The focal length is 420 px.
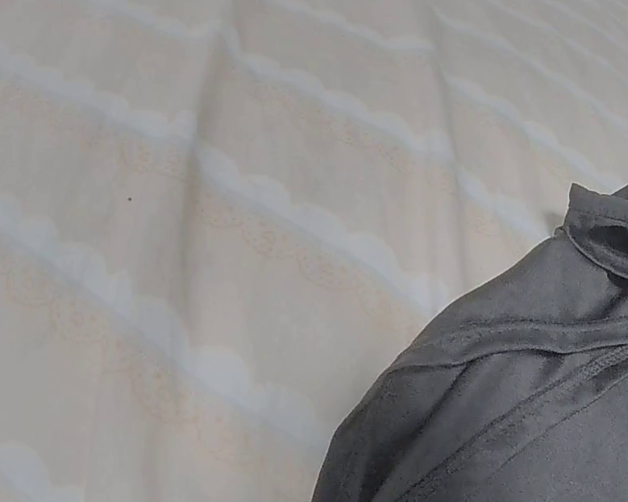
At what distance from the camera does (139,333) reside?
0.154 m

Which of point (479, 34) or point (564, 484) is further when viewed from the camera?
point (479, 34)

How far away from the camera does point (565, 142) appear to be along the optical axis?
24.3cm

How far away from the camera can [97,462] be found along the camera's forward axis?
129 mm

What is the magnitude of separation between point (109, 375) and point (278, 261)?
7.8cm

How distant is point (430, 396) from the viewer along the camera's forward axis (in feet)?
0.473

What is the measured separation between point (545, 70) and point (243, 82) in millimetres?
216

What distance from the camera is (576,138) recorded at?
247mm

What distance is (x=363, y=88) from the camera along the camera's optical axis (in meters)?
0.242

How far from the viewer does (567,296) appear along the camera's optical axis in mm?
171

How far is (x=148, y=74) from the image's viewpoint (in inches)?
9.25

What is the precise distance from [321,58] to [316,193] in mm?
106

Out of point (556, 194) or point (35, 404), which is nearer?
point (35, 404)

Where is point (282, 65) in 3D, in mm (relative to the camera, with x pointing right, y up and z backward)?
(-21, 107, -248)

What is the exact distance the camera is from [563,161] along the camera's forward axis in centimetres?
23.3

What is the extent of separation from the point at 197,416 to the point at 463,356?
0.102 metres

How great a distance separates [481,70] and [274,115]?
147 millimetres

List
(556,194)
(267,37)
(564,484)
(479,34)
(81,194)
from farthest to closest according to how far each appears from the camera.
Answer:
(479,34), (267,37), (556,194), (81,194), (564,484)

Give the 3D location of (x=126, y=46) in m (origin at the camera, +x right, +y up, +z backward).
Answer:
(-0.115, 0.125, -0.248)

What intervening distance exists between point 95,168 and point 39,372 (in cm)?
9.6

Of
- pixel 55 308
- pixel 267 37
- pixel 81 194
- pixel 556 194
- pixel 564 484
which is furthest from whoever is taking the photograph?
pixel 267 37

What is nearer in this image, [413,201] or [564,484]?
[564,484]

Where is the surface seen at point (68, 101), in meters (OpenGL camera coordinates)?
(-0.133, 0.085, -0.222)
